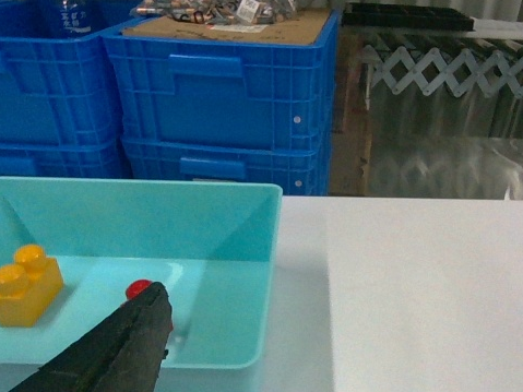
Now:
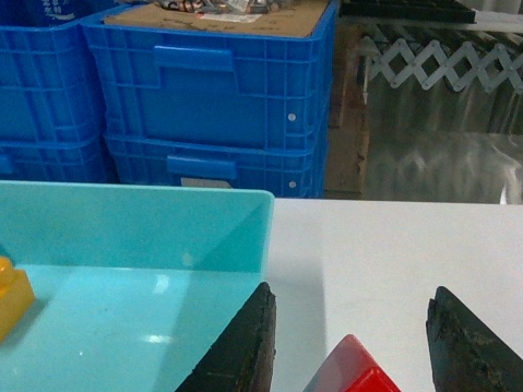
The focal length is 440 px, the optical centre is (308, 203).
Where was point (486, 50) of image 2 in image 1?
[485, 57]
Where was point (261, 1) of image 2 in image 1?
[267, 12]
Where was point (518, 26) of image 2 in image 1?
[516, 33]
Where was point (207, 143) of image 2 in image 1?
[218, 145]
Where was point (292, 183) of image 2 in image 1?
[297, 182]
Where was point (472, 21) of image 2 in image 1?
[470, 29]
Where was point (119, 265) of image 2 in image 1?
[139, 256]
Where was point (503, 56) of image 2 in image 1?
[502, 62]
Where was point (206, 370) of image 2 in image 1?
on the gripper
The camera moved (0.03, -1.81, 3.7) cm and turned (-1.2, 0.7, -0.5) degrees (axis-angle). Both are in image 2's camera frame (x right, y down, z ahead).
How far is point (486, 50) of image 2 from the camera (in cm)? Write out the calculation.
In image 1: (485, 57)
Lens distortion: small
Without the rotation = (485, 57) rotated by (1.2, -0.7, 0.5) degrees = (481, 49)
Disparity in x = 481 − 486 = -5 px, too small to triangulate
Depth by eye ≈ 145.6 cm
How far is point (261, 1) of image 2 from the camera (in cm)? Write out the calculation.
In image 1: (267, 12)
Lens distortion: small
Without the rotation = (267, 12) rotated by (1.2, -0.7, 0.5) degrees = (263, 0)
Disparity in x = 263 − 261 = 2 px, too small to triangulate
Depth by eye ≈ 75.8 cm
